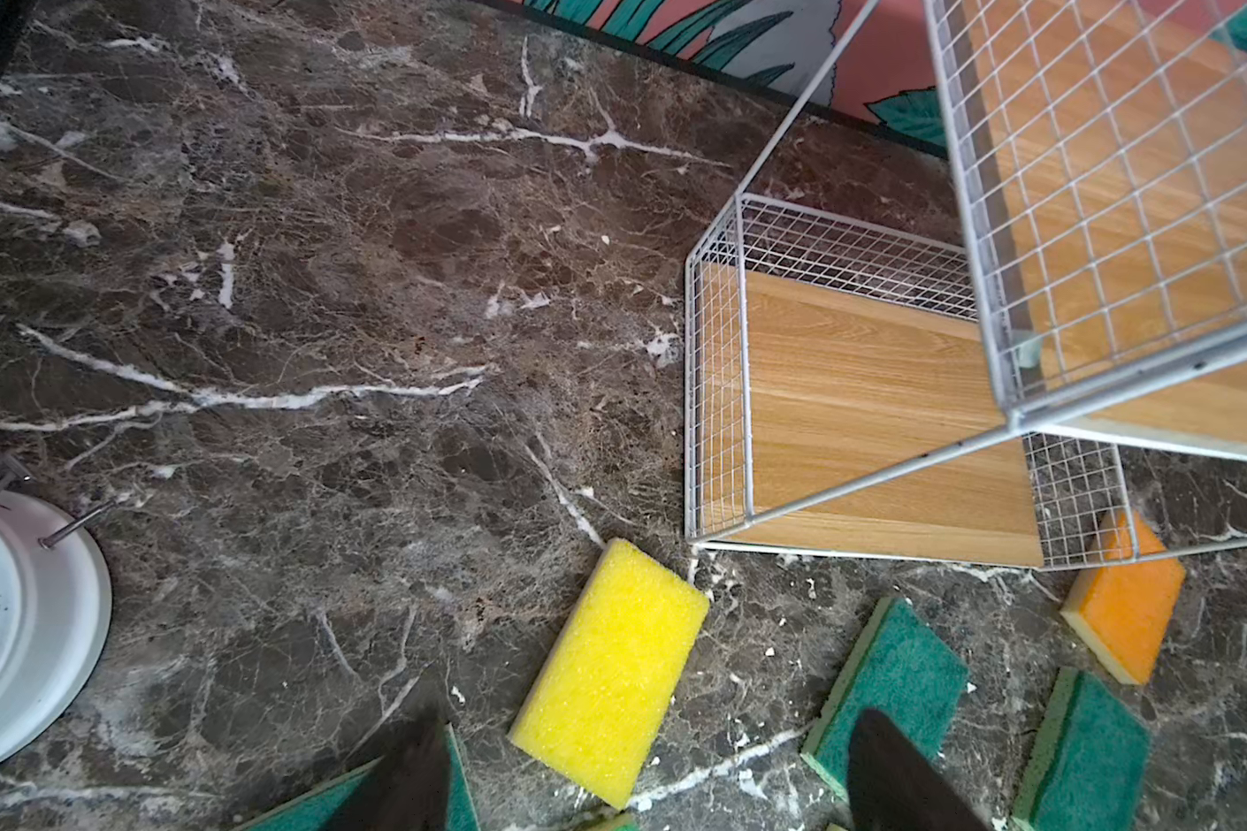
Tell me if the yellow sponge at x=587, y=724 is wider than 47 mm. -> yes
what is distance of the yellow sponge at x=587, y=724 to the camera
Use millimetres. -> 318
